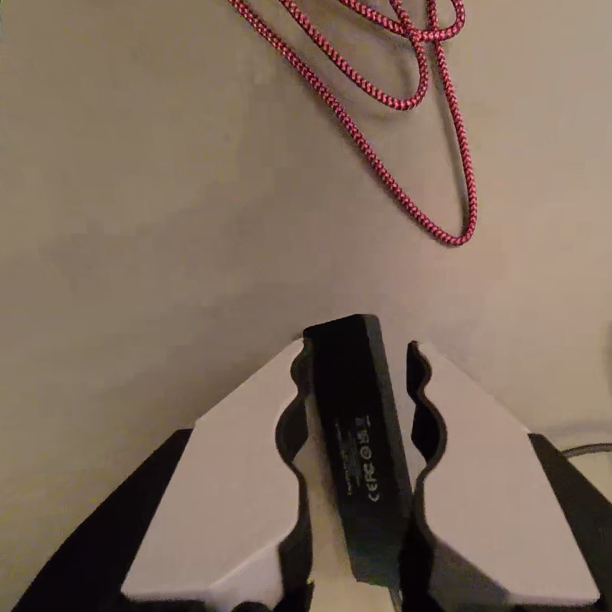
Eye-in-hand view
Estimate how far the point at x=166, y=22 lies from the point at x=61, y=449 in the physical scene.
0.170 metres.

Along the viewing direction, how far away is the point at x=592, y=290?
0.189 metres.

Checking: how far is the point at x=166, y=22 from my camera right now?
0.198 metres.

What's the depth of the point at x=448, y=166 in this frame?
0.195 metres.

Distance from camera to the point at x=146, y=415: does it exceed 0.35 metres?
No.

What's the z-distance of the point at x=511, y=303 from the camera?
0.187 metres.

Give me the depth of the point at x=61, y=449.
0.172 metres.

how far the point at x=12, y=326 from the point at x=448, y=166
0.186 metres.

